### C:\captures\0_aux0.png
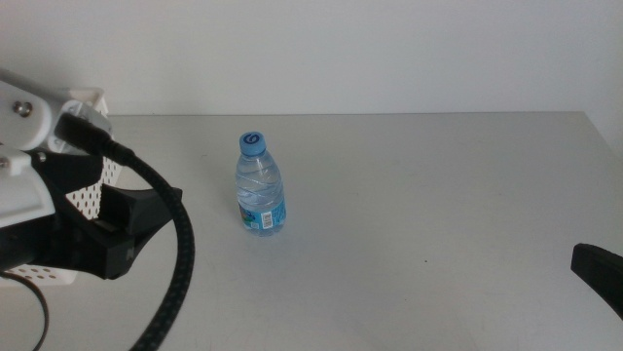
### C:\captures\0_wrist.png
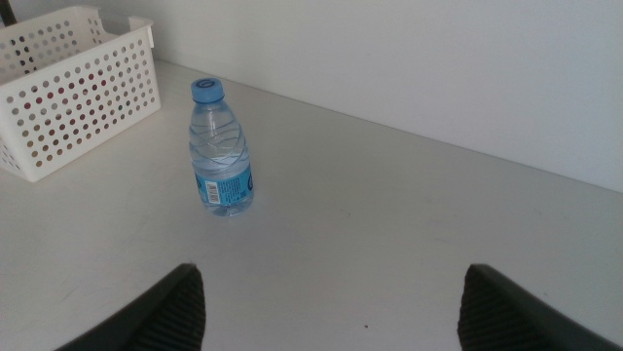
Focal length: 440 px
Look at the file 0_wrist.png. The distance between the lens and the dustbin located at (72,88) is 59.0 cm.
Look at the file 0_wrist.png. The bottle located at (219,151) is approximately 6.4 cm in width.
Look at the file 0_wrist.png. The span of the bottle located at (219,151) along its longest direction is 16.7 cm.
